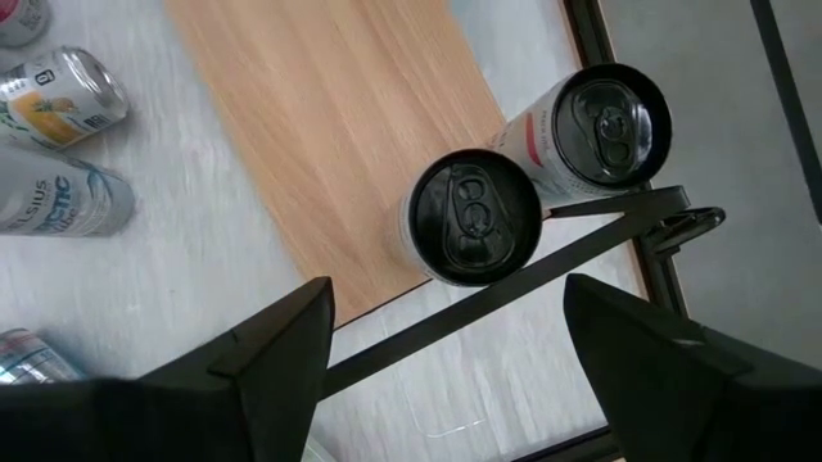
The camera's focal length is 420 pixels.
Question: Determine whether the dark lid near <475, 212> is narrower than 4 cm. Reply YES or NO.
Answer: NO

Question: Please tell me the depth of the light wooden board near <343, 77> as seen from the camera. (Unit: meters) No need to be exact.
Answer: The camera is 0.32 m from the light wooden board near <343, 77>.

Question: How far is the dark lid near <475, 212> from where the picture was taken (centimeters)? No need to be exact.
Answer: About 16 cm from the camera.

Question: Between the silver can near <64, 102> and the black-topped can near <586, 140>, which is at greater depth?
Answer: The silver can lies farther out.

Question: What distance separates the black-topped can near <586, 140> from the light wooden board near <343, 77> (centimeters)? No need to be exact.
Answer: Best guess: 20 cm.

